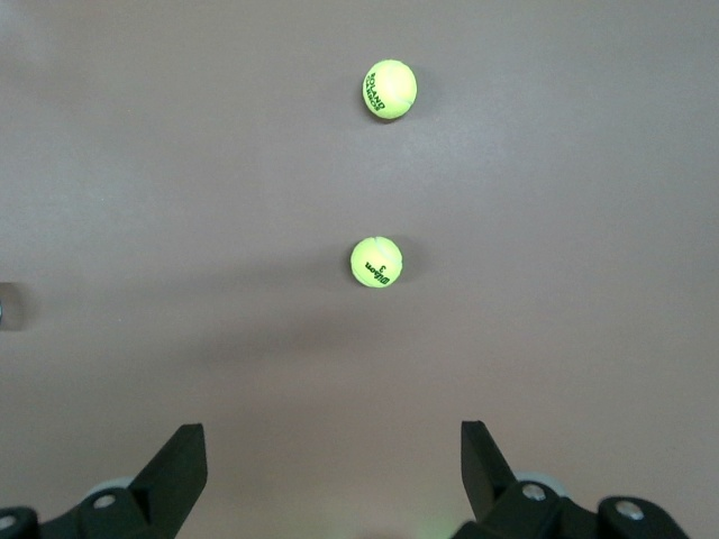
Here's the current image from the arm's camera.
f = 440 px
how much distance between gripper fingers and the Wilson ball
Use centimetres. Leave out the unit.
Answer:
40.1
